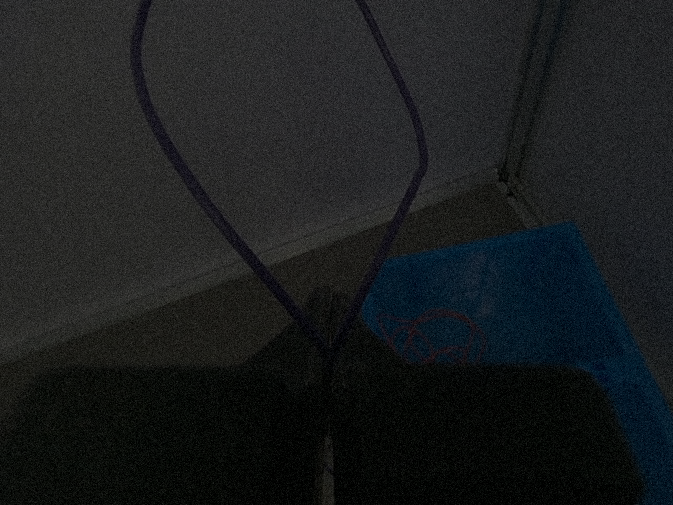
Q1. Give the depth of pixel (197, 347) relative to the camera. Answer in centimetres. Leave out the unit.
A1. 56.0

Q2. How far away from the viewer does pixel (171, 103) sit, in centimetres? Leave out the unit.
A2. 40.0

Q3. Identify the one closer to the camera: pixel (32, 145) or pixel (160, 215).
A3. pixel (32, 145)

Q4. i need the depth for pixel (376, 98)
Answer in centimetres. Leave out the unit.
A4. 45.8

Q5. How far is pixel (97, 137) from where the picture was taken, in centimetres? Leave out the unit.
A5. 40.8

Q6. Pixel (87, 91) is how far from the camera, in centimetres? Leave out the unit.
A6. 36.8

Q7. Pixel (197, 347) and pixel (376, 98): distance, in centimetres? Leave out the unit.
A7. 39.6

